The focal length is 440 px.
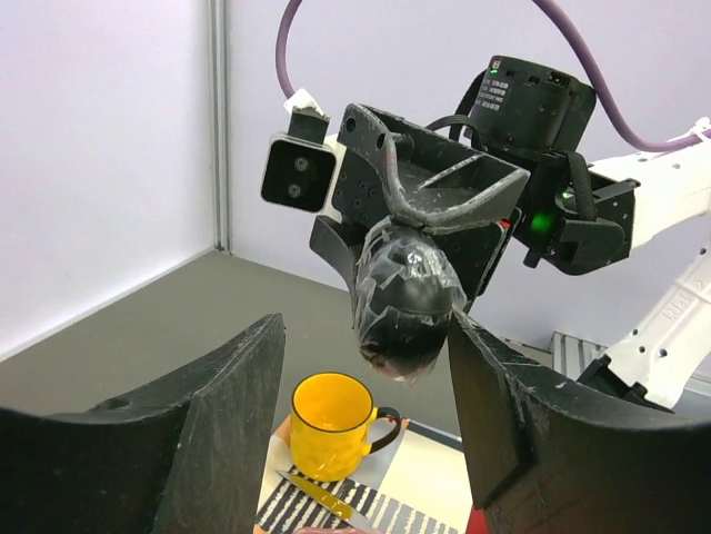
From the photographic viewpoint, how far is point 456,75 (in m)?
0.691

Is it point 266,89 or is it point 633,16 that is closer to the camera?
point 633,16

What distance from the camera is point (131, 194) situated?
74.7cm

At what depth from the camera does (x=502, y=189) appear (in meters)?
0.173

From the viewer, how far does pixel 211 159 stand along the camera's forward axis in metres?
0.909

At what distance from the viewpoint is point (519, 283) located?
30.97 inches

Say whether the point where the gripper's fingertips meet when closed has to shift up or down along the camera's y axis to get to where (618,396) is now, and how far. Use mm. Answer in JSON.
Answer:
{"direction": "down", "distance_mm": 113}

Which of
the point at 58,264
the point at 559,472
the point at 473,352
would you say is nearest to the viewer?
the point at 559,472

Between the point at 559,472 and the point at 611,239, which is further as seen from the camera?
the point at 611,239

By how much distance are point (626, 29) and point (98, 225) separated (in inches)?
33.19

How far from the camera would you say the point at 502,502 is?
8.9 centimetres

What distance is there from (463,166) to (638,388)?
0.372 m

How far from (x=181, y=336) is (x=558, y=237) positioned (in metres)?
0.577

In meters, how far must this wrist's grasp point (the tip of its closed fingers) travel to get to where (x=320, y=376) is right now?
0.369

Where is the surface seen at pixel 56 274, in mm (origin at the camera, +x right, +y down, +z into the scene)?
(-466, 10, 656)

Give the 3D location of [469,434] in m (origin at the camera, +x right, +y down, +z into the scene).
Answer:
(0.029, 0.045, 0.116)

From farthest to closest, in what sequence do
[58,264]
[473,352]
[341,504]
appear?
[58,264] > [341,504] > [473,352]

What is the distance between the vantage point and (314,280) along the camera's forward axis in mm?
875

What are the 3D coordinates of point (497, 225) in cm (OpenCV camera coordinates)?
(6.2, -1.9, 19.6)

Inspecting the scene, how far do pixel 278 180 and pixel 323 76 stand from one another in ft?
1.900

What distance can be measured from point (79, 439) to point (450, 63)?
0.750 metres

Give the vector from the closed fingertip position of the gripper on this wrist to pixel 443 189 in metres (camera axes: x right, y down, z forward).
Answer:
(0.033, -0.051, 0.030)

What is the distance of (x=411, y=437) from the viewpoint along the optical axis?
536mm

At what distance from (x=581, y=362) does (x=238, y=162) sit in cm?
76.0

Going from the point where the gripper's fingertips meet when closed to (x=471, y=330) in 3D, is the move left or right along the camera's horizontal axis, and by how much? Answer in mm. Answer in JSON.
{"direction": "right", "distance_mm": 30}

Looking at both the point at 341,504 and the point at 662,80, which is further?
the point at 662,80

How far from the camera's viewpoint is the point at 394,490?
1.551 ft
